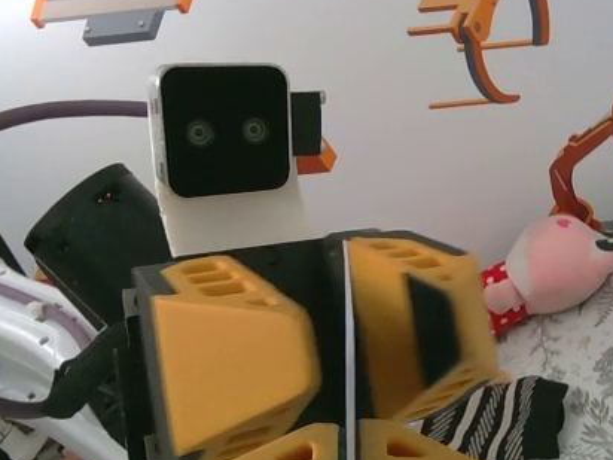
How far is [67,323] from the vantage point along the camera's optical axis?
1.182 ft

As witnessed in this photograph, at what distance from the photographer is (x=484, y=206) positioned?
69.0 cm

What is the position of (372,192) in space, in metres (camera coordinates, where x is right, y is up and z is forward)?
(0.078, 0.043, 0.687)

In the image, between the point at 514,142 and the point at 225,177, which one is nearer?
the point at 225,177

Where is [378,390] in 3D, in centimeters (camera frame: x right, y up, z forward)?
(2.0, -4.4, 15.9)

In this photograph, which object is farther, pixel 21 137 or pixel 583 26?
pixel 21 137

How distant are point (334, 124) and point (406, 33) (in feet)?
0.412

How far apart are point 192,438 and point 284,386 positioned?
0.080 feet

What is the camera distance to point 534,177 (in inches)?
26.64

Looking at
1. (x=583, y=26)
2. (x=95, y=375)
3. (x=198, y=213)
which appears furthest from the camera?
(x=583, y=26)

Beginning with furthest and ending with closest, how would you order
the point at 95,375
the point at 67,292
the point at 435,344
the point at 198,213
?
the point at 95,375, the point at 67,292, the point at 198,213, the point at 435,344

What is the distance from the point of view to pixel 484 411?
51.9 cm

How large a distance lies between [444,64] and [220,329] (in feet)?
1.906

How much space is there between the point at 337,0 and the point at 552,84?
0.257 meters

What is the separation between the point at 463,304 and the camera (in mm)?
128

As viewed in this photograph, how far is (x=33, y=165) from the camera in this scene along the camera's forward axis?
710mm

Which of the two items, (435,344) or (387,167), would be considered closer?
(435,344)

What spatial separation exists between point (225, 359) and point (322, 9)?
568 mm

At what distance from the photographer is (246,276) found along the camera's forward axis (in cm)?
14.6

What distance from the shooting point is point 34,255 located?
0.859ft

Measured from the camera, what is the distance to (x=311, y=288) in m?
0.191

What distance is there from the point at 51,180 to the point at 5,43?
15.6 cm

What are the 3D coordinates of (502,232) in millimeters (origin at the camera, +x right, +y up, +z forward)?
(238, -4, 699)
